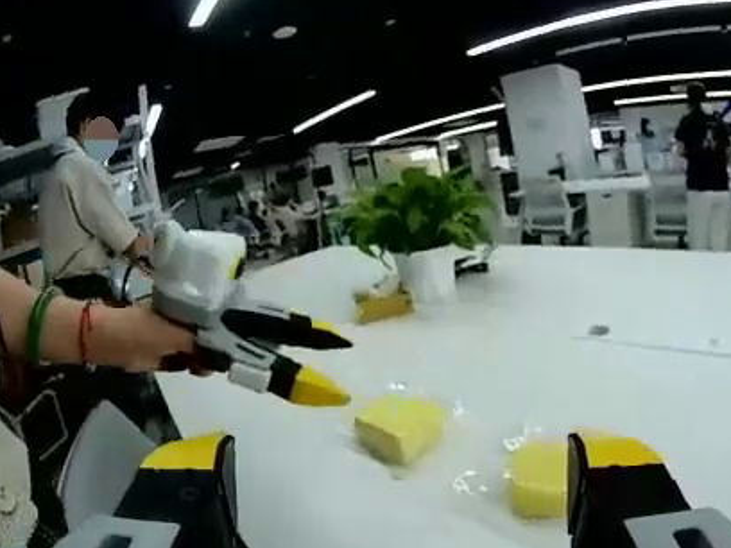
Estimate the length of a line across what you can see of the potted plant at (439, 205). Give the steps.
Real size ≈ 27.3 cm
Edge pixels: (395, 257), (468, 174)
Apparent size = √((468 - 395)² + (257 - 174)²) = 111 px
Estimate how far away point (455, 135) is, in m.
5.443
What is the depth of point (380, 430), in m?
0.404
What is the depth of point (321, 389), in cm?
28.3
